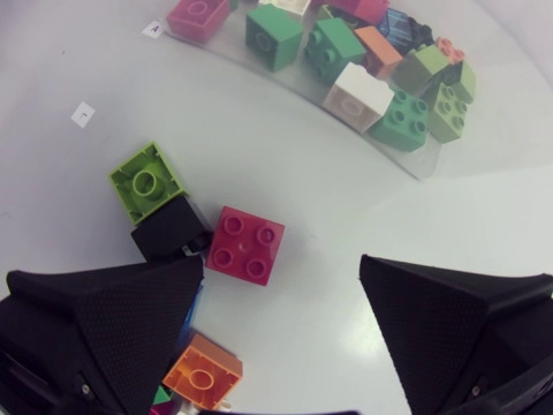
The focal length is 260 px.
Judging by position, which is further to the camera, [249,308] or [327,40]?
[249,308]

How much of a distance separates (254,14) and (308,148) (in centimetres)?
8.3

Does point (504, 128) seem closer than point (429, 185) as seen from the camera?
Yes

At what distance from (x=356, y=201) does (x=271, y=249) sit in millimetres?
62

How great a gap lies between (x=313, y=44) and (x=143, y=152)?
0.319ft

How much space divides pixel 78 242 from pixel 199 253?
8.4 centimetres

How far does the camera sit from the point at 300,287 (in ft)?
0.469

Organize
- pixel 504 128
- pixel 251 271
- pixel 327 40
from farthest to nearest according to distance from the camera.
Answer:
pixel 251 271, pixel 327 40, pixel 504 128

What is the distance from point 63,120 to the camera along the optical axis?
0.135 meters

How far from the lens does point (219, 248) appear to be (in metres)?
0.119

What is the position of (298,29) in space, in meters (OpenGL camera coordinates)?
(0.009, 0.077, -0.095)

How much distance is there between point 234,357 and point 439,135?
0.523ft

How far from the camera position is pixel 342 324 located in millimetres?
143

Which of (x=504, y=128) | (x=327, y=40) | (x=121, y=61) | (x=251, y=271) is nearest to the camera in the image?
(x=504, y=128)

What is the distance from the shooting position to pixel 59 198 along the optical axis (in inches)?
5.12

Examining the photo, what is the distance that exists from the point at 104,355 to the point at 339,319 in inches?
5.09

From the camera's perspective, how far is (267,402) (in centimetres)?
13.2

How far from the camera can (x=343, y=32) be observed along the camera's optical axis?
84mm

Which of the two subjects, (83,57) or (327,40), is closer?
(327,40)

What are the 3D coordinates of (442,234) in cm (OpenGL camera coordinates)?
(11.7, -2.1, -15.8)

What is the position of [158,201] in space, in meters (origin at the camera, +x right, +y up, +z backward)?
(-0.060, 0.003, -0.123)

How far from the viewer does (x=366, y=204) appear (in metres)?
0.153

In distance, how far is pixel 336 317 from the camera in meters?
0.143
